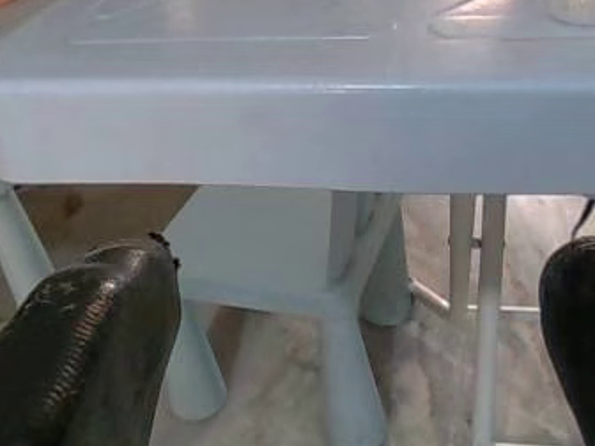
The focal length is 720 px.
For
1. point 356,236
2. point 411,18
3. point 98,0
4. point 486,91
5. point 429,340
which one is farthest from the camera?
point 429,340

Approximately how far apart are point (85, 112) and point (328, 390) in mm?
690

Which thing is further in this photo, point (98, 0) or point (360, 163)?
point (98, 0)

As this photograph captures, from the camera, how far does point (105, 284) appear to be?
0.082 m

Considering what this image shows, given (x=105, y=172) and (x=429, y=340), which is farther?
(x=429, y=340)

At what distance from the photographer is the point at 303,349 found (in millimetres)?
1106

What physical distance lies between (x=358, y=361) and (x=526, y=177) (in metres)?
0.662

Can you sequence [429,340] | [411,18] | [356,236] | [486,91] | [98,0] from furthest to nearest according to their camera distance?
[429,340] > [356,236] > [98,0] > [411,18] > [486,91]

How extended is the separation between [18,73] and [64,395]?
23.9 cm

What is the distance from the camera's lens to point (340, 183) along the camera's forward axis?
257 mm

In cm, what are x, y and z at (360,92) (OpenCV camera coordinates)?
(2.1, -4.3, 23.8)

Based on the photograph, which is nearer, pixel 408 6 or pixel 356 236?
pixel 408 6

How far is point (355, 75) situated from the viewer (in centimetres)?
24.0

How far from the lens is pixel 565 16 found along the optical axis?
0.835 ft

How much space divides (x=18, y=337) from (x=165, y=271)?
31mm

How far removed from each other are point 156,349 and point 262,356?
1027 mm

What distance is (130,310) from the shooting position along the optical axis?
0.084 metres

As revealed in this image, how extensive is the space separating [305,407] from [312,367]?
73 millimetres

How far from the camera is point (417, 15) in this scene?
278mm

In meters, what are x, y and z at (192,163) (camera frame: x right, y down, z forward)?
(-0.038, -0.022, 0.267)

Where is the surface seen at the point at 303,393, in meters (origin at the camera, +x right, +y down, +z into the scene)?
(0.009, 0.245, 1.039)

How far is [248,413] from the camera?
1.027m

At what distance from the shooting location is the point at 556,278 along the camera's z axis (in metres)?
0.100
